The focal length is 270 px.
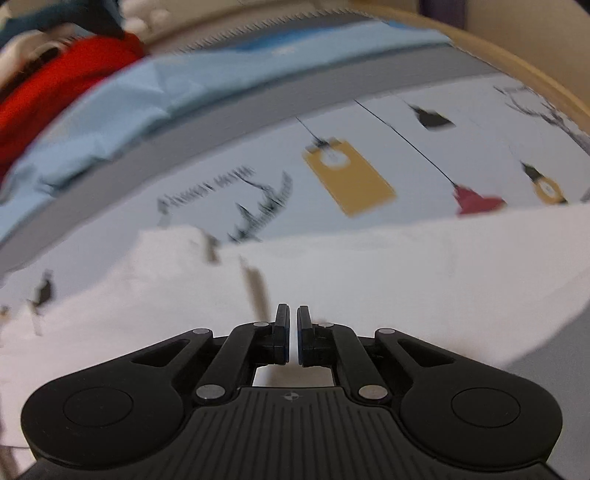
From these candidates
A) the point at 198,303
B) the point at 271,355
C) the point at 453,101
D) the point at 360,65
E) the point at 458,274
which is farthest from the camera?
the point at 360,65

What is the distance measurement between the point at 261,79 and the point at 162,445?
1.750ft

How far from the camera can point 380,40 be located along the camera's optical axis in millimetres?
511

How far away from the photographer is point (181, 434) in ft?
0.135

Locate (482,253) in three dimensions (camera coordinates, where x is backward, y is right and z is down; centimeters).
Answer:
(-20.6, 16.9, 0.6)

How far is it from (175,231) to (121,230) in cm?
9.5

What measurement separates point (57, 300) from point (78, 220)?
0.142 m

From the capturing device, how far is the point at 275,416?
0.050 metres

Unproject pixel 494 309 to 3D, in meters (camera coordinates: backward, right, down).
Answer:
(-0.178, 0.163, 0.051)

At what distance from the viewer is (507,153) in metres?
0.267

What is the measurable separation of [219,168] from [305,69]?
0.301 meters

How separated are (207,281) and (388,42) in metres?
0.645

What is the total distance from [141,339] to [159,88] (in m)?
0.426

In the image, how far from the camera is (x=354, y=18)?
28.54 inches

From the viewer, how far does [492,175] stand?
25.1 centimetres

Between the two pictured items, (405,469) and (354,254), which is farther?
(354,254)

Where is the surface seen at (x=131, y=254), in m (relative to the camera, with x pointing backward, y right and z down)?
(-0.278, -0.186, 0.008)

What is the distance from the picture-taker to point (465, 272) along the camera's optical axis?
0.659 feet

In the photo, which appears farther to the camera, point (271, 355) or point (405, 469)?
point (271, 355)

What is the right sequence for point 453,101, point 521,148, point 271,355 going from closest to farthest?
point 271,355, point 521,148, point 453,101

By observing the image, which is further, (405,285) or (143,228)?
(143,228)

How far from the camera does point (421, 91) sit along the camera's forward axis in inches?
14.54

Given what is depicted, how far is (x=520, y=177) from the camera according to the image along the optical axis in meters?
0.242
